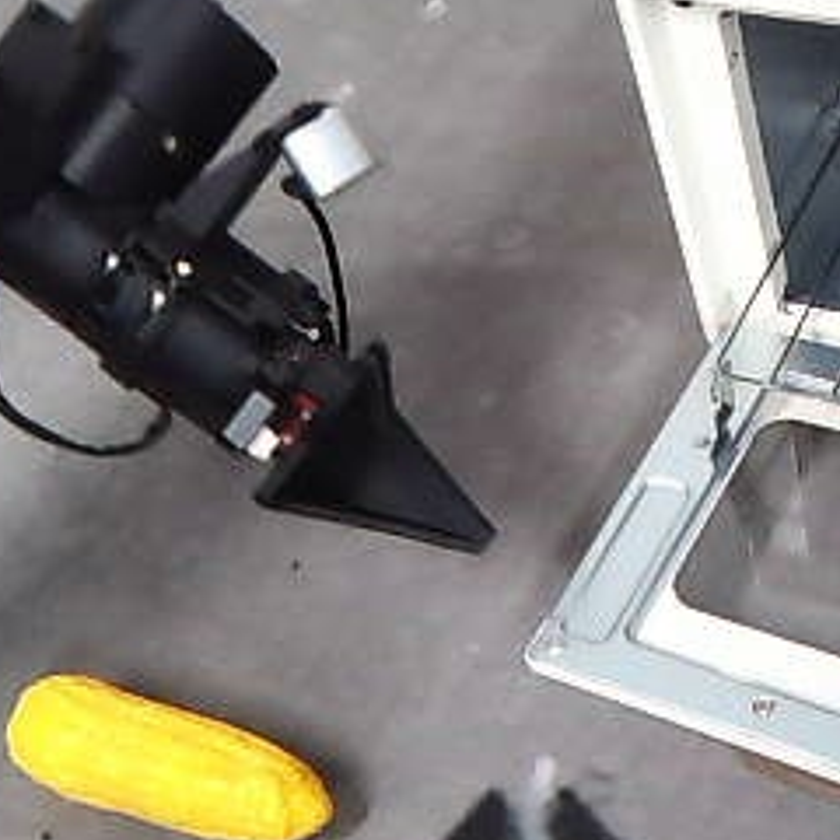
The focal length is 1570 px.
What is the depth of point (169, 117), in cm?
48.1
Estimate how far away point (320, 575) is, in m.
0.633
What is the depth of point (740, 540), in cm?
59.3
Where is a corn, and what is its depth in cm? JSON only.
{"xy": [124, 754], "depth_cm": 56.0}
